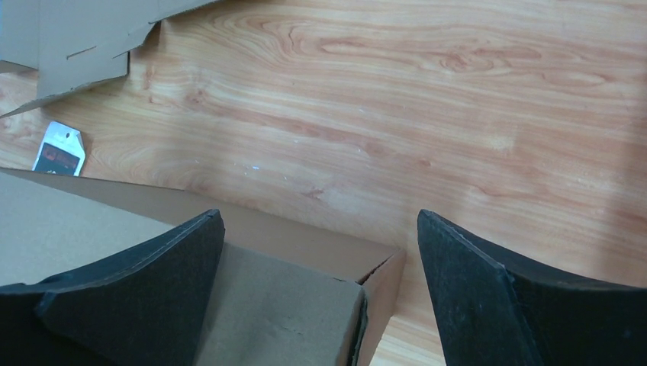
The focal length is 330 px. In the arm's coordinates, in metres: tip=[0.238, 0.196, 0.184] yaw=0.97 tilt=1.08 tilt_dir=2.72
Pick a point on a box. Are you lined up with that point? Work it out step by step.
Box: pixel (304, 295)
Where the gripper would land if it went straight down: (373, 230)
Gap right in the image ≈ 0.007 m, after correcting for the viewing angle (in raw pixels, the point is left of the landing spot)
Gap up in the image ≈ -0.029 m
Image right, in the arm's axes = (cos(yaw), sin(yaw)) = (cos(0.97), sin(0.97)) = (0.565, 0.825)
Image up, in the arm's axes = (-sin(yaw), cos(yaw)) = (-0.825, 0.565)
Move = gap right · image right + gap up · image up = 0.007 · (0.565, 0.825) + (-0.029) · (-0.825, 0.565) = (0.028, -0.011) m
Target = tip + move = (0.238, 0.196) + (0.028, -0.011) = (0.266, 0.185) m
Length of the move = √(0.028² + (-0.011)²) = 0.030 m
Lined up (within 0.02 m)? 0.030 ≥ 0.02, so no
